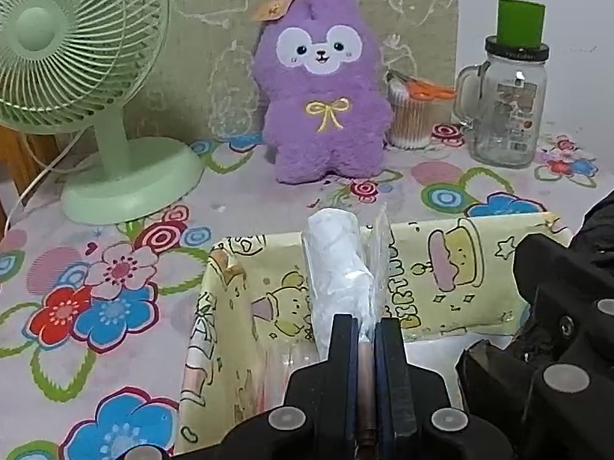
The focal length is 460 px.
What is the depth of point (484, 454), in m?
0.065
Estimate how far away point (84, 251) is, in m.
0.376
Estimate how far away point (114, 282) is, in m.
0.345
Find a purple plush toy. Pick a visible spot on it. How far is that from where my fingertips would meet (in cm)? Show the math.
Where the fingertips would meet: at (359, 328), depth: about 13.1 cm
Purple plush toy: at (315, 69), depth: about 45.6 cm
Forward = object depth - fingertip depth = 45.6 - 13.1 = 32.5 cm
Right of the fingertips: about -4.5 cm
Down from the fingertips: about -17.8 cm
Distance = sqrt(forward^2 + right^2 + down^2) = sqrt(32.5^2 + (-4.5)^2 + (-17.8)^2) = 37.3 cm
